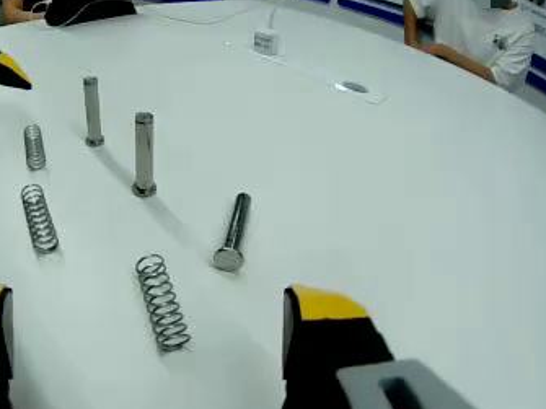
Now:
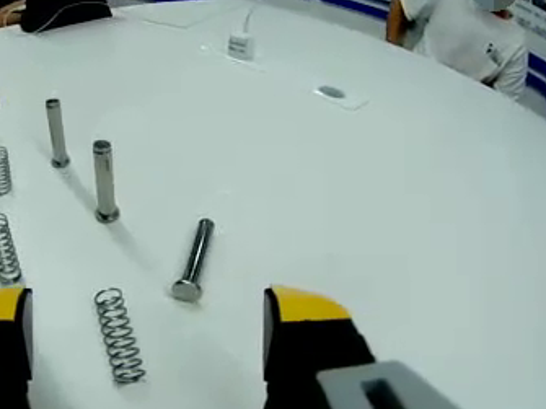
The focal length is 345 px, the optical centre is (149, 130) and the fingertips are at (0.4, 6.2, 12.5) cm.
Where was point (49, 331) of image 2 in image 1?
[86, 300]
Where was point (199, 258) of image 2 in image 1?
[239, 229]
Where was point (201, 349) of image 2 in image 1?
[240, 320]
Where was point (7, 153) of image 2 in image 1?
[40, 132]
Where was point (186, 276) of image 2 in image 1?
[227, 245]
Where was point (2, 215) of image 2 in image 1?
[38, 187]
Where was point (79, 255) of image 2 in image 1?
[115, 226]
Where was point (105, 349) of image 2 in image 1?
[147, 316]
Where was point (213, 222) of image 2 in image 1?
[250, 197]
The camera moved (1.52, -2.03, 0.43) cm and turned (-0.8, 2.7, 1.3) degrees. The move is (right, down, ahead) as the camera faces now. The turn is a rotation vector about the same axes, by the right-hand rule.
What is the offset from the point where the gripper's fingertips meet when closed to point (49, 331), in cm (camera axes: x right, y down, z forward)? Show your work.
Same point in image 1: (86, 300)
Lens distortion: too large to triangulate
Depth by eye ~ 15.2 cm
Right of the camera ~ -5.2 cm
Down from the camera ~ 10.5 cm
From the fingertips = (right, down, depth) - fingertips = (-5.2, 10.5, 15.2) - (0.4, 6.2, 12.5) = (-5.6, 4.3, 2.7) cm
Would closing now pinch that exact spot? no
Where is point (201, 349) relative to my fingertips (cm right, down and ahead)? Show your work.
Same point in image 1: (240, 320)
Lens distortion: too large to triangulate
Depth by eye ~ 14.6 cm
Right of the camera ~ 2.6 cm
Down from the camera ~ 11.0 cm
From the fingertips = (right, down, depth) - fingertips = (2.6, 11.0, 14.6) - (0.4, 6.2, 12.5) = (2.2, 4.8, 2.1) cm
Would closing now pinch that exact spot? no
